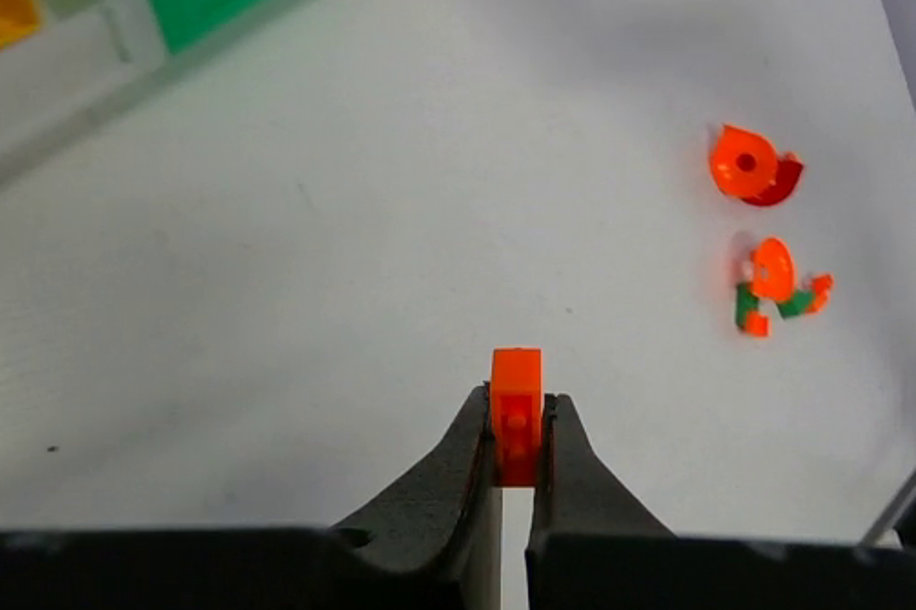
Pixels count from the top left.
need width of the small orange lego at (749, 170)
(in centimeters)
About 4.4 centimeters, judging by the image.
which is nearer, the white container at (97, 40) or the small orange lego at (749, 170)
Pretty sure it's the white container.
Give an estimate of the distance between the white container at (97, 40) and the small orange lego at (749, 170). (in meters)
That's roughly 0.414 meters.
